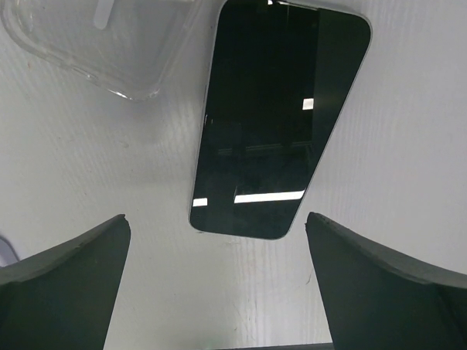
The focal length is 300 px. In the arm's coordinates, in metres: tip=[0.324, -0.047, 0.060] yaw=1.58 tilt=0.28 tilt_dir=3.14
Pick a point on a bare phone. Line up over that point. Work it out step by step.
Bare phone: at (277, 119)
Going straight down, the gripper lands at: (218, 173)
Error right in the image ≈ 0.033 m
Error up in the image ≈ 0.036 m
Image right, in the arm's axes = (cos(yaw), sin(yaw)) = (cos(1.58), sin(1.58)) = (-0.009, 1.000)
Image up, in the arm's axes = (-sin(yaw), cos(yaw)) = (-1.000, -0.009)
Move = error right · image right + error up · image up = 0.033 · (-0.009, 1.000) + 0.036 · (-1.000, -0.009) = (-0.036, 0.033) m
Goal = tip + move = (0.324, -0.047) + (-0.036, 0.033) = (0.288, -0.014) m
Distance to move = √((-0.036)² + 0.033²) = 0.049 m
Lined up already (within 0.02 m)? 0.049 ≥ 0.02, so no
